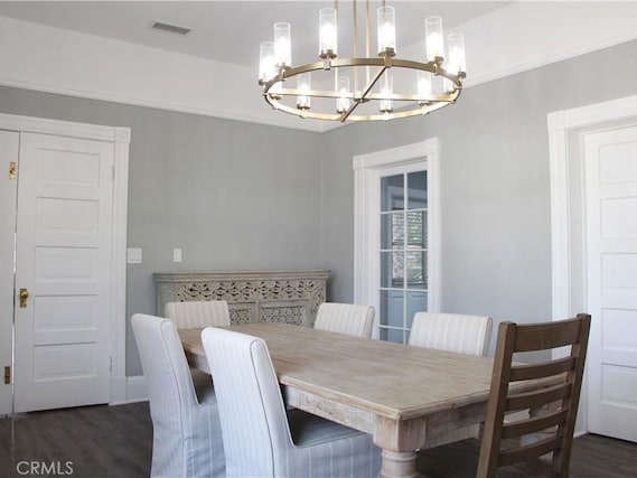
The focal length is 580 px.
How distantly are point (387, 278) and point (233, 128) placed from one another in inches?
74.8

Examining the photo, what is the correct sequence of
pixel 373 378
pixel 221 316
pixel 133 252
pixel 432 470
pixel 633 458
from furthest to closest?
pixel 133 252 > pixel 221 316 > pixel 633 458 > pixel 432 470 > pixel 373 378

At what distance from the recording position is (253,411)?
2013 mm

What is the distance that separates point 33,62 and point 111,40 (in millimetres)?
616

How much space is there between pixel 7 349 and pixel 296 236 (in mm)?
2578

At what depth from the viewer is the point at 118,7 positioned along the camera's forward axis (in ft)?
13.0

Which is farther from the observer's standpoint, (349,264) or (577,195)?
(349,264)

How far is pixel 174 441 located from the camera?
260 centimetres

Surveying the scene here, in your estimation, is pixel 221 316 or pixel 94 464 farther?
pixel 221 316

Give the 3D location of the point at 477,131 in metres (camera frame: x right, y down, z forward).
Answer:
(1.14, -0.77, 4.20)

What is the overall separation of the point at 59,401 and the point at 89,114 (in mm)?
2162

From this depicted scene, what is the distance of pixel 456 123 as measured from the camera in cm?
435

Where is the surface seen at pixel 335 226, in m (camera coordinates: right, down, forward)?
(0.16, -0.12, 5.55)

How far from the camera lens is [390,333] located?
5032mm

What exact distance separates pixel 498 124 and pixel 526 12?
0.74 m

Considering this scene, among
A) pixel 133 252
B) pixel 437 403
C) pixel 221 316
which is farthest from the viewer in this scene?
pixel 133 252

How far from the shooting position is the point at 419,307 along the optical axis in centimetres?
473

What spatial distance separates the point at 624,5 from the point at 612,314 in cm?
181

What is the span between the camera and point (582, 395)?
145 inches

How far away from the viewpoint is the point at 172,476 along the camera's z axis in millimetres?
2622

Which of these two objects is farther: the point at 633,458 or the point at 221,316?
the point at 221,316

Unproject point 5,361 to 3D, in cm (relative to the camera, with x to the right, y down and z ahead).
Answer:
(-222, 86, 407)

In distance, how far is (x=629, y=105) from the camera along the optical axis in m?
3.35
